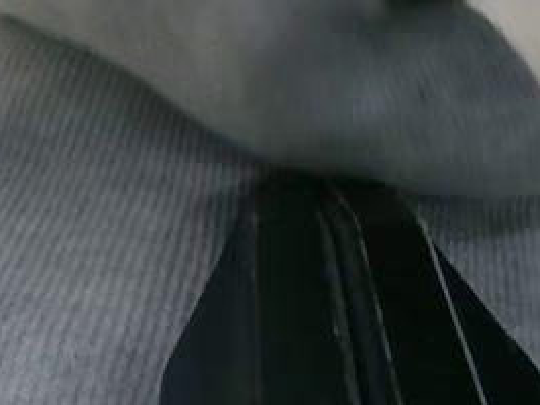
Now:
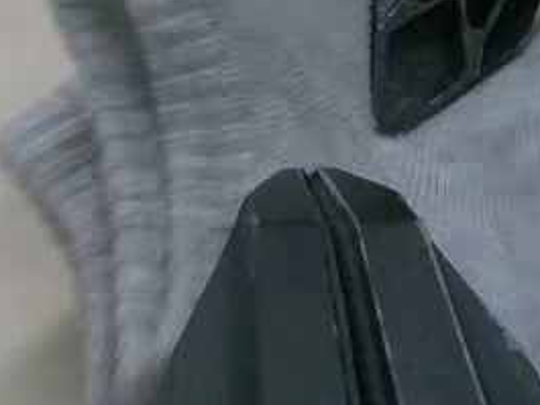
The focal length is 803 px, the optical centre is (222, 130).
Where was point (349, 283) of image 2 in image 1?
on the gripper
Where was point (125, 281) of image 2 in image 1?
moved
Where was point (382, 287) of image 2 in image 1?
on the gripper
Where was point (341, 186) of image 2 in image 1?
on the gripper
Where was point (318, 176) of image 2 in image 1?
on the gripper
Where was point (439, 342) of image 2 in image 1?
on the gripper
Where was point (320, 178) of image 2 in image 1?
on the gripper
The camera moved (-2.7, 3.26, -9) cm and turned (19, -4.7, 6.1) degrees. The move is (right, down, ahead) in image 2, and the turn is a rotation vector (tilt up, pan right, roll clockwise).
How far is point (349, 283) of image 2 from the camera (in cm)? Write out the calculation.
Match in image 1: it moves with the camera, so can't triangulate
Depth by eye ≈ 6.9 cm
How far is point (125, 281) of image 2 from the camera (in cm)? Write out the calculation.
Match in image 1: it moved, so can't triangulate
Depth by eye ≈ 10.0 cm
